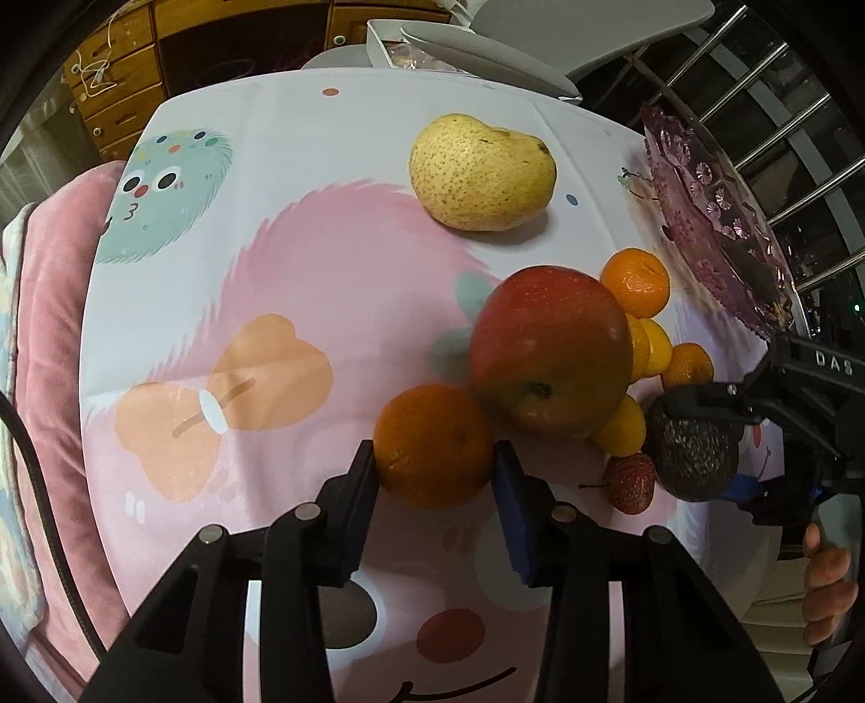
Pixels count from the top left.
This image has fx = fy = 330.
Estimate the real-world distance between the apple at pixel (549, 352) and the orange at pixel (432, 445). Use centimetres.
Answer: 4.9 centimetres
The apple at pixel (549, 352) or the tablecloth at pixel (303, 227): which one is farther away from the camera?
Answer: the tablecloth
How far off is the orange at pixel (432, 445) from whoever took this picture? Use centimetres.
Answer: 10.5 centimetres
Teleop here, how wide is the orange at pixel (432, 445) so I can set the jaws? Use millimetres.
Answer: 42 millimetres
